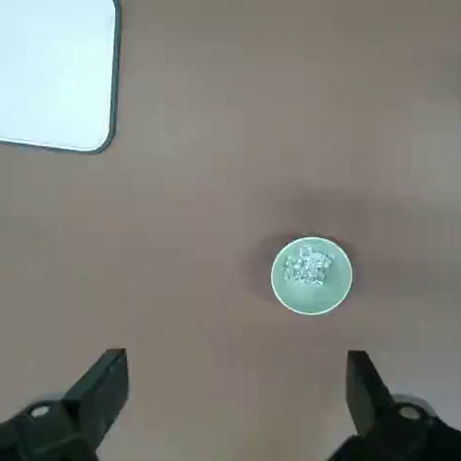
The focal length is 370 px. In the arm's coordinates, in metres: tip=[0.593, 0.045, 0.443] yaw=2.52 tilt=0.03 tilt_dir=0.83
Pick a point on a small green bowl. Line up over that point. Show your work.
Small green bowl: pixel (303, 298)
Going straight down, the gripper lands at: (259, 223)
Offset right in the image ~ 0.068 m
Offset up in the image ~ -0.115 m
Image right, in the arm's axes = (cos(yaw), sin(yaw)) = (cos(2.52), sin(2.52)) = (-0.813, 0.582)
Image up, in the arm's axes = (-sin(yaw), cos(yaw)) = (-0.582, -0.813)
Move = offset right * image right + offset up * image up = 0.068 * (-0.813, 0.582) + (-0.115) * (-0.582, -0.813) = (0.012, 0.133) m
New position = tip + move = (0.593, 0.045) + (0.012, 0.133) = (0.605, 0.178) m
Distance to move = sqrt(0.012**2 + 0.133**2) = 0.134 m
Lined up already (within 0.02 m)? 0.134 >= 0.02, so no
